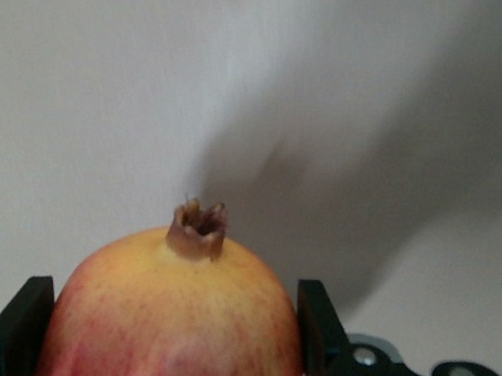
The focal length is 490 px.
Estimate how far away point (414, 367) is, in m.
0.199
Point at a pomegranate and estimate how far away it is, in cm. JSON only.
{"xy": [175, 323], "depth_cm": 11.9}
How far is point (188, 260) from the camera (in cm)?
13.4
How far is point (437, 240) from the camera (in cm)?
18.5
